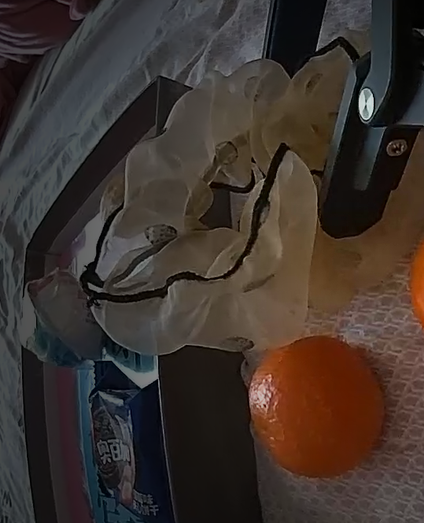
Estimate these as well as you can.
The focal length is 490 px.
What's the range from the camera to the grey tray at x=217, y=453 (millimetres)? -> About 164 millimeters
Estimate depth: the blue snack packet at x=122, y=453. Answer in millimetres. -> About 196 millimeters
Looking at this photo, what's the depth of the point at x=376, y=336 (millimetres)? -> About 132 millimeters
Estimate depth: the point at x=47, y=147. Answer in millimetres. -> About 518 millimeters
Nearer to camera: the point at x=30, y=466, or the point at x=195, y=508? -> The point at x=195, y=508
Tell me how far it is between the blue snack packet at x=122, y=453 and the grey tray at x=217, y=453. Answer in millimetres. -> About 53 millimeters
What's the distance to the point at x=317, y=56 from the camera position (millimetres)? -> About 133 millimeters
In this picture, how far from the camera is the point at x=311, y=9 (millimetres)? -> About 151 millimeters
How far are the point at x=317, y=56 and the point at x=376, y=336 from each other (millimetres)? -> About 85 millimeters
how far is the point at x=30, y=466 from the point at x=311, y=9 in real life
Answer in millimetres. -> About 339 millimeters
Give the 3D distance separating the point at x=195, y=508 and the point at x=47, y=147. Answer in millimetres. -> About 461 millimeters
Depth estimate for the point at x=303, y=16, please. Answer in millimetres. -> About 153 millimeters
